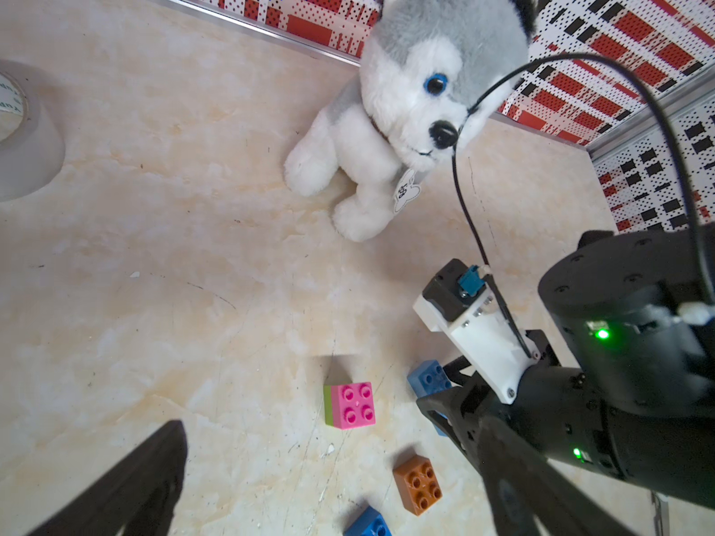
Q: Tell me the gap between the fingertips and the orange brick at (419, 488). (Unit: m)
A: 0.229
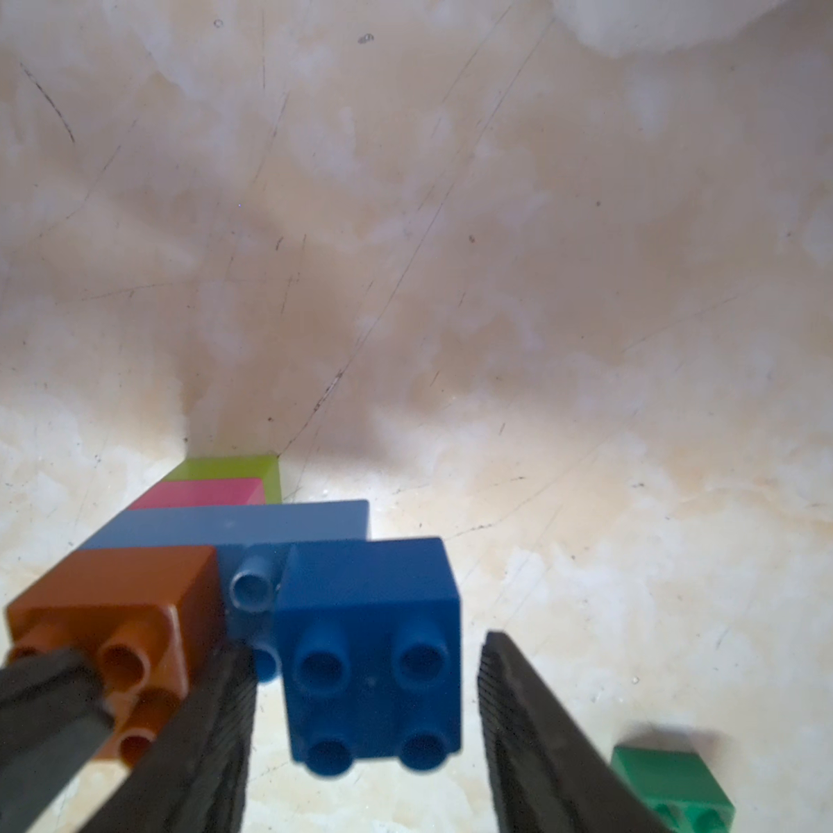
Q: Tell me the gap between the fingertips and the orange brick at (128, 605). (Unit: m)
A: 0.047
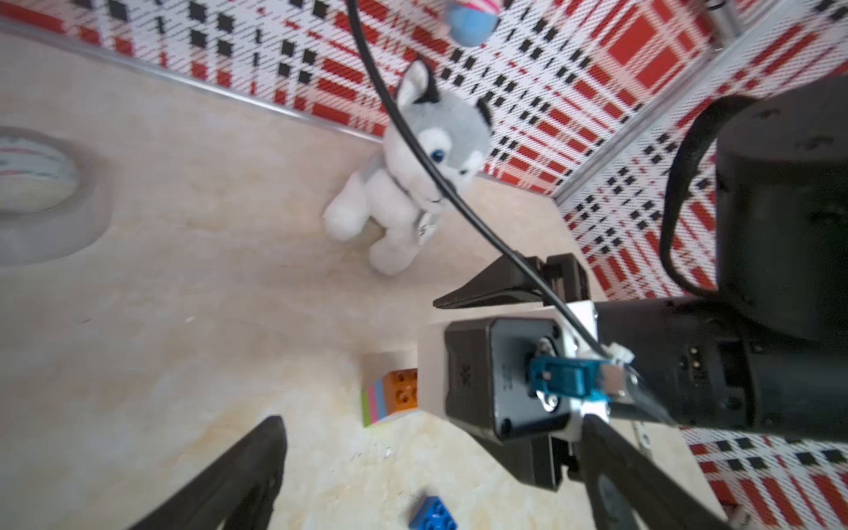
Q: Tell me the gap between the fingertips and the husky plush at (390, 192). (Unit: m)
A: 0.285
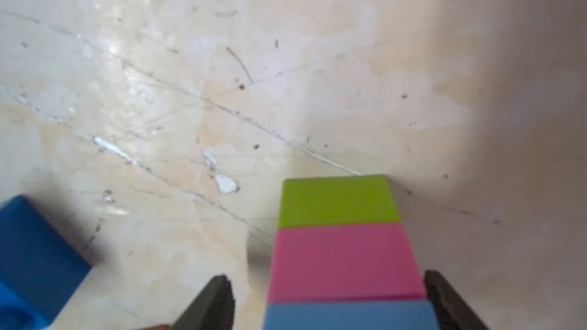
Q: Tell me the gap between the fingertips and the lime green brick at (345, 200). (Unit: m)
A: 0.032
